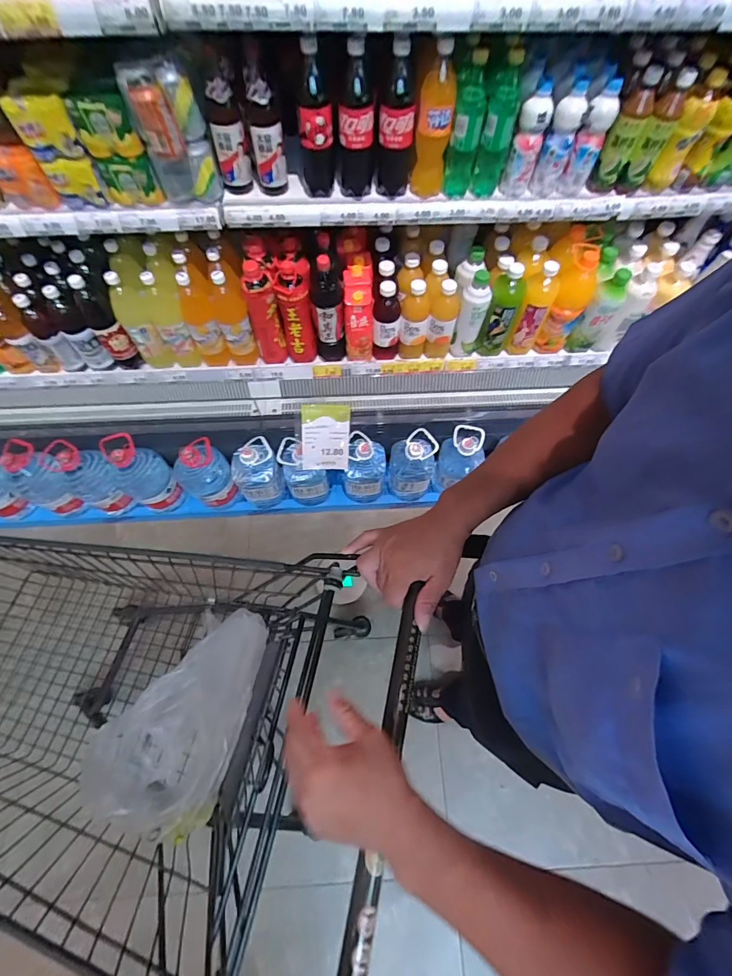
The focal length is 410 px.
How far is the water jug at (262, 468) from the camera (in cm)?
136.2
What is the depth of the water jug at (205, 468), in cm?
132.8
